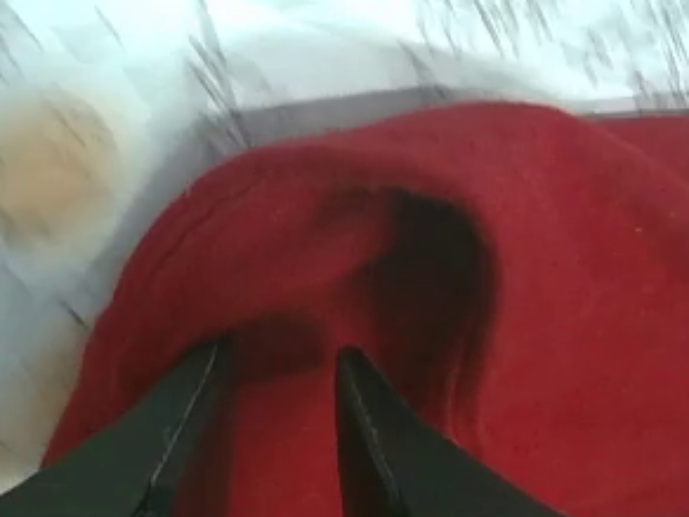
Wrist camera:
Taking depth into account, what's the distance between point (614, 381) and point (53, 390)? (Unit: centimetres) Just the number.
10.3

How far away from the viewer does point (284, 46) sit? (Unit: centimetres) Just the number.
13.8

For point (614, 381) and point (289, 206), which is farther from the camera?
point (614, 381)

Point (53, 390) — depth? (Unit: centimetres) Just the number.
14.2

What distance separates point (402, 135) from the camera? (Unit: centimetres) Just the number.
14.4

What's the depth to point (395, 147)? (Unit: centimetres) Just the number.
14.2

